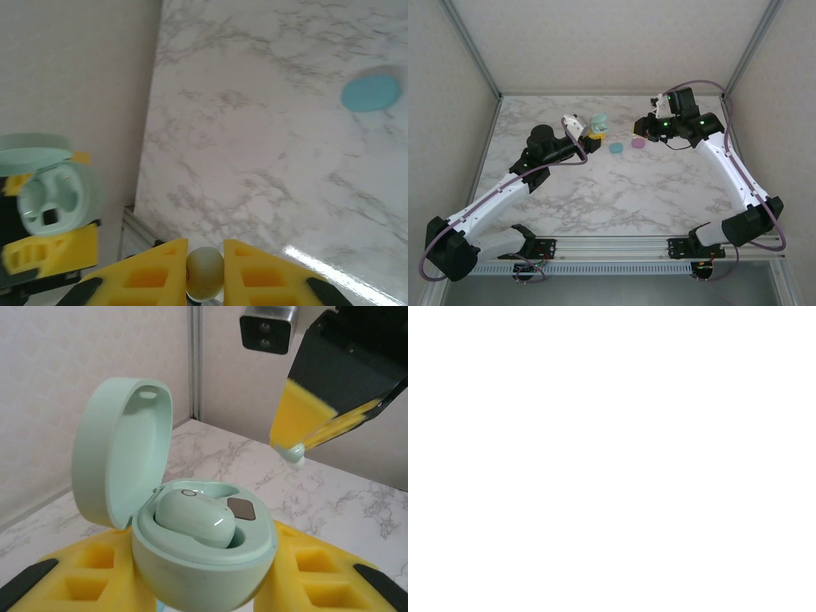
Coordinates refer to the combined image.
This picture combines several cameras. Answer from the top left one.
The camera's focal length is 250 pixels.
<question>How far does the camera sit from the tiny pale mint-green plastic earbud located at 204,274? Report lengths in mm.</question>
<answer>The camera is 83 millimeters from the tiny pale mint-green plastic earbud located at 204,274.</answer>
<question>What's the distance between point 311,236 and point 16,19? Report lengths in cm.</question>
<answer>Just about 73.5 centimeters.</answer>
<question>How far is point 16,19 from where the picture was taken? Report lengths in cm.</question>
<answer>It's 55.4 centimeters away.</answer>
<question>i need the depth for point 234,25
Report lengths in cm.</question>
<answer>49.9 centimeters or so.</answer>
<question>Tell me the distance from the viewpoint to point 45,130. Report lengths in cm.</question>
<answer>I'd estimate 62.8 centimeters.</answer>
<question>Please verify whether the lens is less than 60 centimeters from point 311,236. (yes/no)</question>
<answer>yes</answer>
